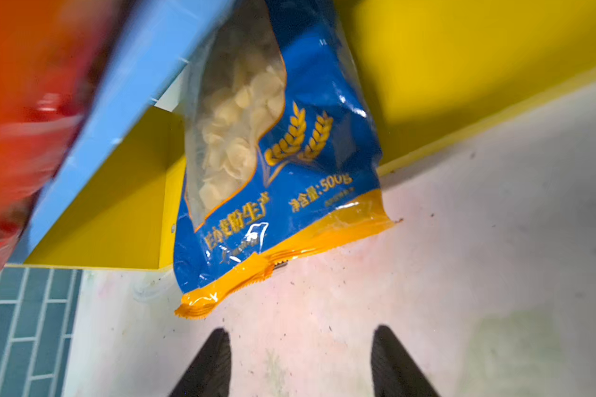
**Question:** The blue-yellow pasta bag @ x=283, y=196 — how much sideways and how much up or down to line up?
**Answer:** Left by 0.4 centimeters and up by 0.4 centimeters.

**Question:** Would the hand remain short of the blue-yellow pasta bag following a 4 centimeters forward move along its axis?
**Answer:** Yes.

